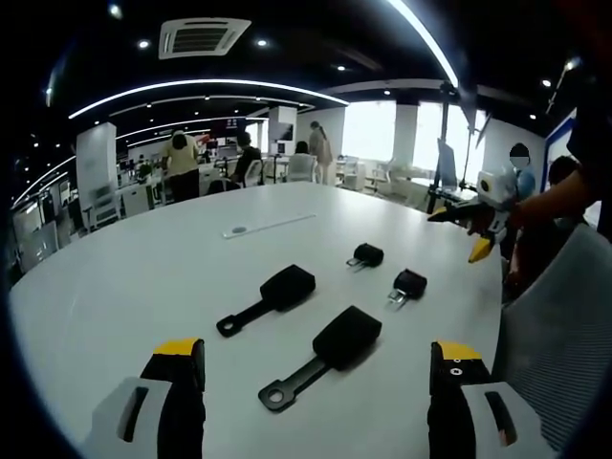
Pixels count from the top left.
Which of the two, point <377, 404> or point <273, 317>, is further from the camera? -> Point <273, 317>.
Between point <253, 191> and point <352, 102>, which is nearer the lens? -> Point <253, 191>.
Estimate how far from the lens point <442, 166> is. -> Approx. 74.6 cm.
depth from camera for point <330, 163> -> Approx. 348.3 cm.
